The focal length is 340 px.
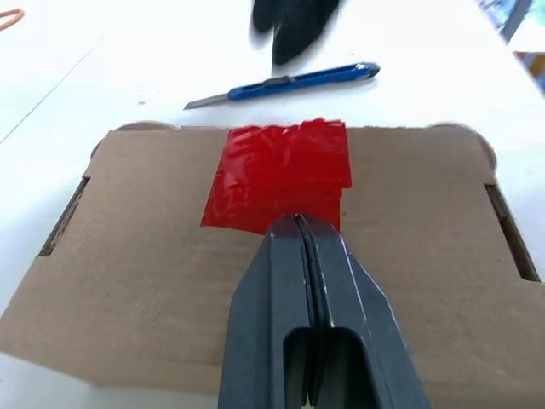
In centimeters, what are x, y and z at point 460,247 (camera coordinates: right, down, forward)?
(5.9, 1.3, 10.4)

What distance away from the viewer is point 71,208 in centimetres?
12.7

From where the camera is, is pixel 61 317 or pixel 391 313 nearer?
pixel 391 313

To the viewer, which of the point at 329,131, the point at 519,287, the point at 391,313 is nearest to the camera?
the point at 391,313

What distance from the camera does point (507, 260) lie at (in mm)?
102

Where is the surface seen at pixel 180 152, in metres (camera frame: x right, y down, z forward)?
(-0.037, -0.022, 0.138)

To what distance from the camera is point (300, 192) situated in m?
0.113

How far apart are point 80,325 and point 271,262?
66 millimetres

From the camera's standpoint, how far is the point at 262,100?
0.829 feet

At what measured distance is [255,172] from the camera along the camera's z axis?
12.0cm

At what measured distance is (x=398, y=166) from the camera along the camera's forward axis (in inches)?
4.90

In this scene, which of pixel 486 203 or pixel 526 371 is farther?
pixel 486 203

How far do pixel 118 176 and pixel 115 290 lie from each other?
0.168ft

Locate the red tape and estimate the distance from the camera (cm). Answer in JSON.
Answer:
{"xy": [281, 174], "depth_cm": 11.8}

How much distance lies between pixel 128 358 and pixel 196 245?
37mm

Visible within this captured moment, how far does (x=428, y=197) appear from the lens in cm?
11.6

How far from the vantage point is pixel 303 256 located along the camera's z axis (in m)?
0.070

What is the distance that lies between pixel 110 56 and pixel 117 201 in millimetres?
261
